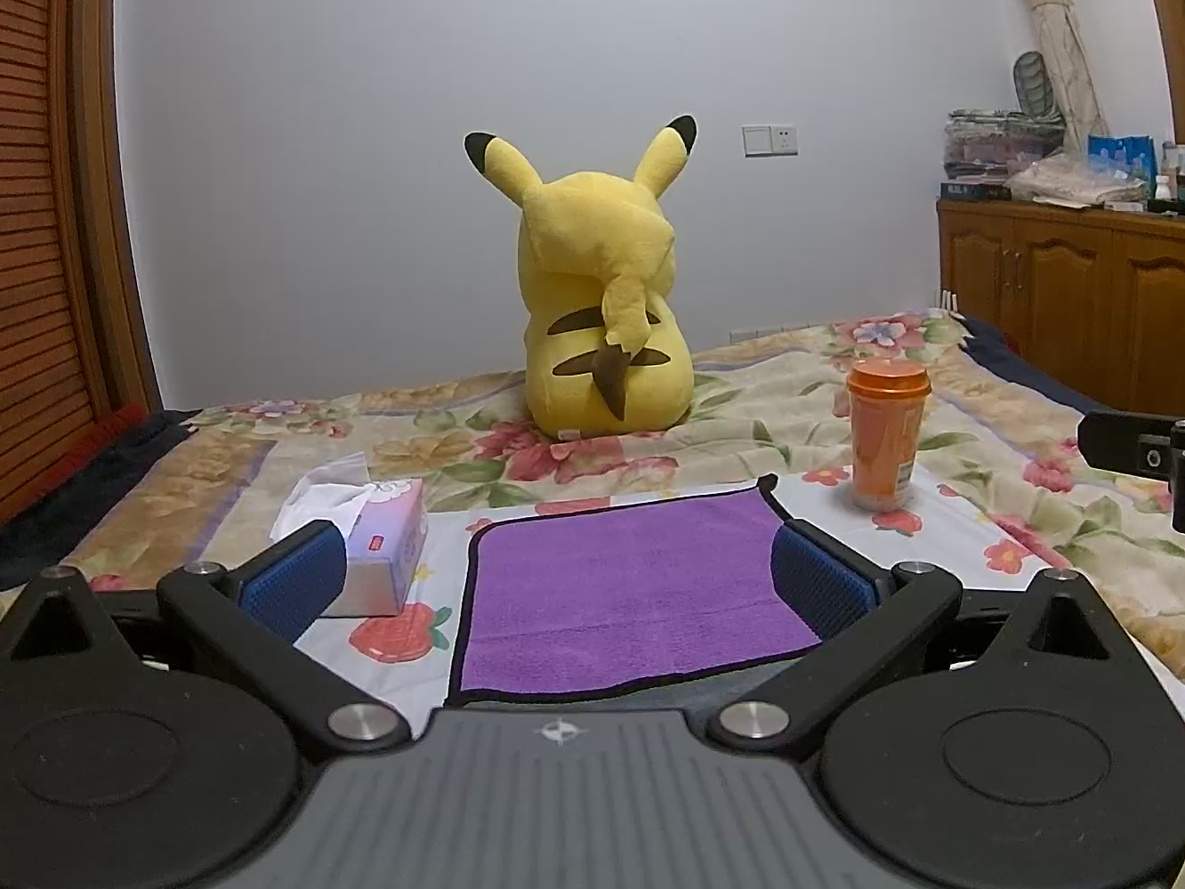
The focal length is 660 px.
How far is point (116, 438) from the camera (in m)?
0.840
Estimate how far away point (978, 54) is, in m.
1.756
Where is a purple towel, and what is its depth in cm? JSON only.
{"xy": [579, 602], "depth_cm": 49.8}
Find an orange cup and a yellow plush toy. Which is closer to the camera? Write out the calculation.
Orange cup: at (885, 389), depth: about 54.7 cm
Yellow plush toy: at (608, 357), depth: about 84.2 cm
Compare the depths: 54.7 < 84.2
Answer: orange cup
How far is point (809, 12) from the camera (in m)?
1.731
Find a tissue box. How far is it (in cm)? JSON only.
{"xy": [386, 542], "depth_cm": 50.7}
